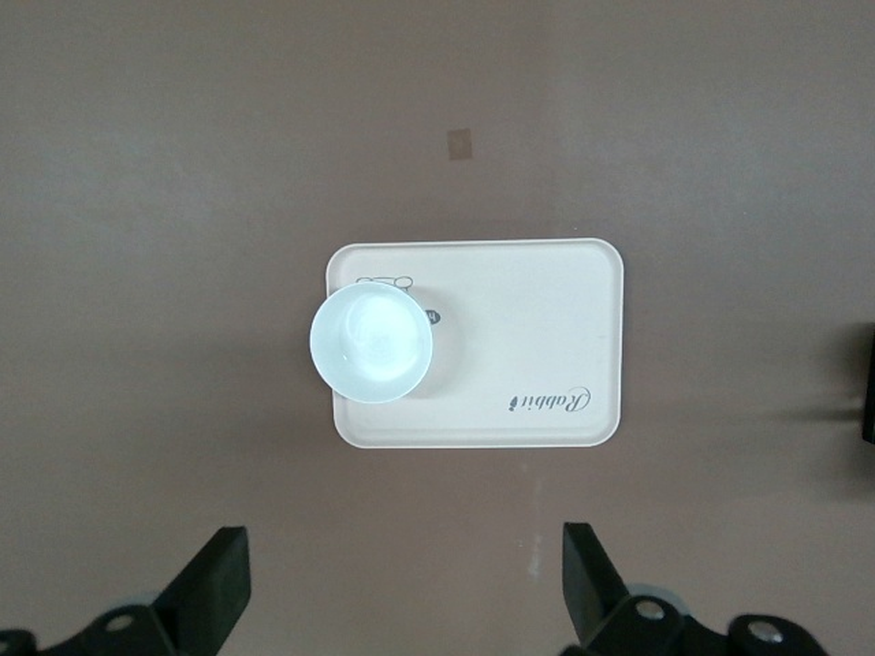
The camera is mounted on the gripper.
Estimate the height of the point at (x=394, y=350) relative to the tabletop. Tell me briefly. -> It's 1.7 centimetres up.
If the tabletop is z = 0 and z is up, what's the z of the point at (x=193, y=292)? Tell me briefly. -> Its height is 0.0 centimetres.
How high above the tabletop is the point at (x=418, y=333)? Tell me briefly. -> It's 3.4 centimetres up.
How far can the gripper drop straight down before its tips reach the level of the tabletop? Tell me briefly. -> The tips are 40.2 centimetres up.
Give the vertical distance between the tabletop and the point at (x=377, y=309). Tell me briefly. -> It's 1.7 centimetres up.
